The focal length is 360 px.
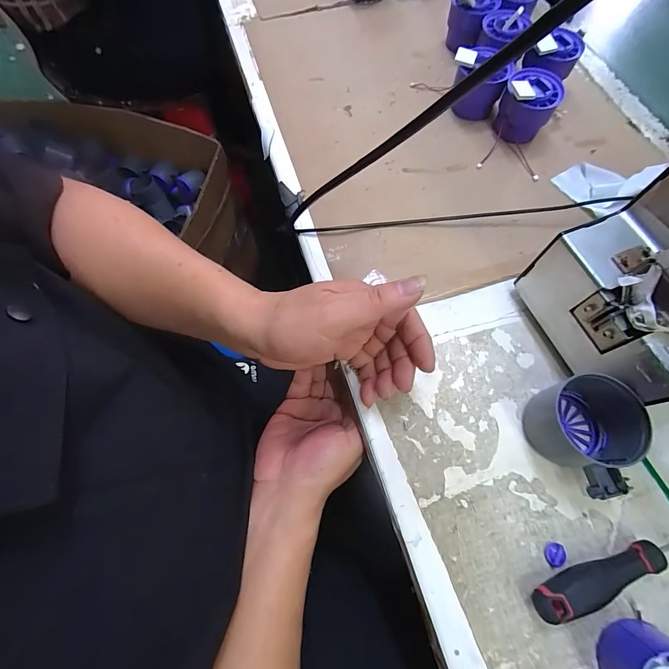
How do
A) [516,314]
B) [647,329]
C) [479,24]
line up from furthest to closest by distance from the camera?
[479,24] → [516,314] → [647,329]

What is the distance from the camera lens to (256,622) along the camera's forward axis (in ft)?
0.789

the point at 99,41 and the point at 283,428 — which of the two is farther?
the point at 99,41

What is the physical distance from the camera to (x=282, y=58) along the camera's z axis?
0.436 m

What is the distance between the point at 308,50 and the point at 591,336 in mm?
465

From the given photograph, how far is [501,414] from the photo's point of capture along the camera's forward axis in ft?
0.929

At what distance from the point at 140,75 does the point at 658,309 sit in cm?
98.1

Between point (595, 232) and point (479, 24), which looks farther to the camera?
point (479, 24)

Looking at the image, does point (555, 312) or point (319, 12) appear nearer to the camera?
point (555, 312)

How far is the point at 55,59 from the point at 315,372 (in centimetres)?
85.8

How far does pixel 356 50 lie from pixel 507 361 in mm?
431

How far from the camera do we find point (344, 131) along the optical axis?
39.3 cm

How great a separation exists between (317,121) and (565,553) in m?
0.456

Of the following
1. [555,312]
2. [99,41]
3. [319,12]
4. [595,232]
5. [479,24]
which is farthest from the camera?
[99,41]

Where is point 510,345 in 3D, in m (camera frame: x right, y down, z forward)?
(0.152, 0.009, 0.304)

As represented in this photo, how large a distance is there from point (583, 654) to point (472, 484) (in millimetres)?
114

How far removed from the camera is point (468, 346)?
304mm

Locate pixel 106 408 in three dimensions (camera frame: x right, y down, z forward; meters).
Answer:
(-0.147, 0.047, 0.235)

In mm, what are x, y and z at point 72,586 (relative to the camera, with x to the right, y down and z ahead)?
(-132, 127, 188)

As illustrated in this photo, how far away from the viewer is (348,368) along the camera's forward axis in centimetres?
29.7

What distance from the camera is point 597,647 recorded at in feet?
0.768

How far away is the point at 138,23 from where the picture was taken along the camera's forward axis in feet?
2.161

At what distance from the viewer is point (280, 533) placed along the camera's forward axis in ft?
0.878
